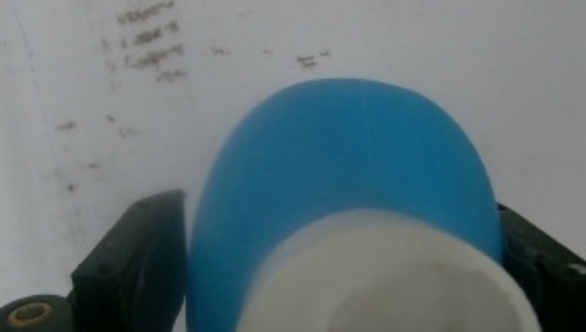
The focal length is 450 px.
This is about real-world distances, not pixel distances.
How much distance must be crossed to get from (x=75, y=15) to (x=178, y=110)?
6.9 cm

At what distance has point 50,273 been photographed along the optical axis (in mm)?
227

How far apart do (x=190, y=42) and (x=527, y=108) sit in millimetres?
172

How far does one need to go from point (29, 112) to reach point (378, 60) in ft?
0.585

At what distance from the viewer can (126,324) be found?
6.9cm

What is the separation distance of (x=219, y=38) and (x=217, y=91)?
26 millimetres

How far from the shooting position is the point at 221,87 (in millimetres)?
225

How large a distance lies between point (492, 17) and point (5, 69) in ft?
0.804

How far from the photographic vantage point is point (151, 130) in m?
0.225

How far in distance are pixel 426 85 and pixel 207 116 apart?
4.37 inches

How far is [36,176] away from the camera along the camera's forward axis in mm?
224

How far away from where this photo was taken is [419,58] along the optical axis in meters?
0.229

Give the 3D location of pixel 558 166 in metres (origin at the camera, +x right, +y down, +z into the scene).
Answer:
(0.136, 0.000, 0.236)

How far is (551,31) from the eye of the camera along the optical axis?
0.232 metres

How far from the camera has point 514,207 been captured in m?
0.236

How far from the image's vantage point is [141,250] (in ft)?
0.252

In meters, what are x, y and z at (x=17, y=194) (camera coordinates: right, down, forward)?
(-0.144, 0.015, 0.224)

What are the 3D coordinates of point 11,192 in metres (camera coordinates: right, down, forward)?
(-0.147, 0.014, 0.224)
